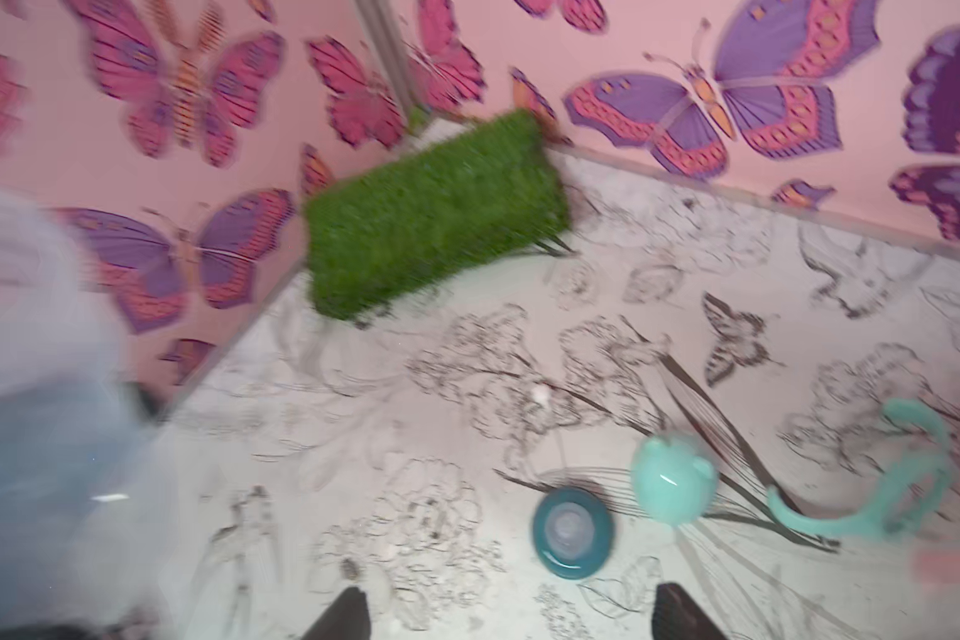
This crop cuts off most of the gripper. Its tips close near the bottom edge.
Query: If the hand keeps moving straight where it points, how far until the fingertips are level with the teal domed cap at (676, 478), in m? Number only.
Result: 0.188
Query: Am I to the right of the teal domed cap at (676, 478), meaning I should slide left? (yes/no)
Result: no
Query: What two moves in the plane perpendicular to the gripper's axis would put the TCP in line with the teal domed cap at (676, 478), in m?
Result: right: 0.123, then down: 0.120
